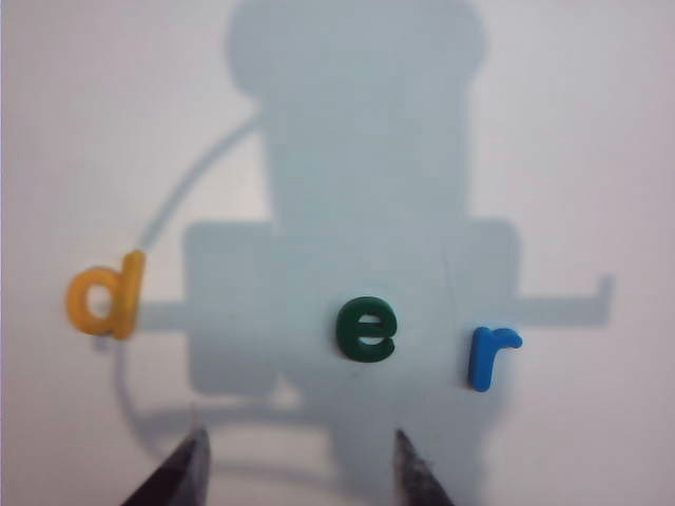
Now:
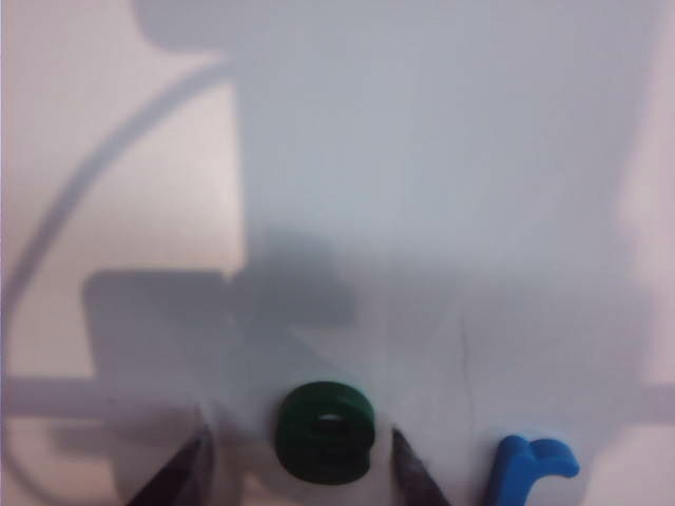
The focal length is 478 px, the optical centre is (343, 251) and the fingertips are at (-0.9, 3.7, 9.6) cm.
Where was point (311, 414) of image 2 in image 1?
[357, 314]
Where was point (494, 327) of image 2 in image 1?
[462, 253]
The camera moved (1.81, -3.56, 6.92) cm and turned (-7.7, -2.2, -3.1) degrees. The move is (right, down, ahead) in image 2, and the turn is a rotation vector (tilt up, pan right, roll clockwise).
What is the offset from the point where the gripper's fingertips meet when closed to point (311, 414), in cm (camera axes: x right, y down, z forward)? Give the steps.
Same point in image 1: (357, 314)
Lens distortion: small
Corrected for the turn = (357, 314) rotated by (7.7, 2.2, 3.1) degrees = (374, 251)
Shift in y = 251 - 414 = -163 px
Pixels from centre = 251 - 251 = 0 px
Depth = (focal length * move down - pixels from centre * move ahead) / shift = (478 * (-3.56) - 0 * 6.92) / (-163) = (-1701.68 - 0) / (-163) = -1701.68 / (-163) = 10.4 cm
Right of the camera = (x - centre x) * depth / focal length = (311 - 343) * 10.4 / 478 = -0.7 cm
Down from the camera = (y - centre y) * depth / focal length = (414 - 251) * 10.4 / 478 = 3.5 cm
Offset = (right, down, depth) - fingertips = (-0.7, 3.5, 10.4) - (-0.9, 3.7, 9.6) = (0.2, -0.2, 0.8) cm
If I closed now, would that point be between the fingertips? maybe
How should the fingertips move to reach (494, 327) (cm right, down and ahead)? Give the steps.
Same point in image 1: (462, 253)
Lens distortion: small
Corrected for the turn = (462, 253) rotated by (7.7, 2.2, 3.1) degrees = (484, 195)
Shift in y = 195 - 327 = -132 px
Pixels from centre = 195 - 251 = -56 px
Depth = (focal length * move down - pixels from centre * move ahead) / shift = (478 * (-3.56) - (-56) * 6.92) / (-132) = (-1701.68 - (-387.52)) / (-132) = -1314.16 / (-132) = 10.0 cm
Right of the camera = (x - centre x) * depth / focal length = (494 - 343) * 10.0 / 478 = 3.2 cm
Down from the camera = (y - centre y) * depth / focal length = (327 - 251) * 10.0 / 478 = 1.6 cm
Offset = (right, down, depth) - fingertips = (3.2, 1.6, 10.0) - (-0.9, 3.7, 9.6) = (4.1, -2.1, 0.4) cm
If I closed now, would that point be between the fingertips? no
